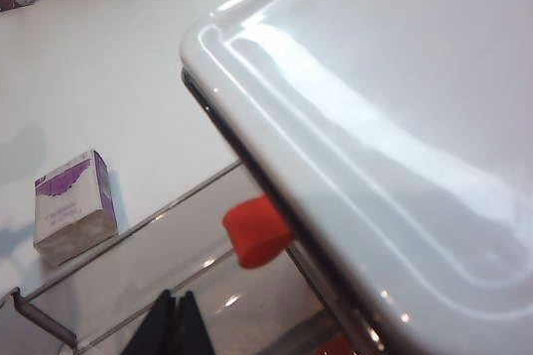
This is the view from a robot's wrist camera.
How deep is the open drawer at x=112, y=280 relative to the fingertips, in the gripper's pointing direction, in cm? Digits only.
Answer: 14.0
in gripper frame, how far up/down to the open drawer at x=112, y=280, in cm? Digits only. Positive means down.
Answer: 15.5
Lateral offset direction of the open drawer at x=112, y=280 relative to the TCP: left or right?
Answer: left
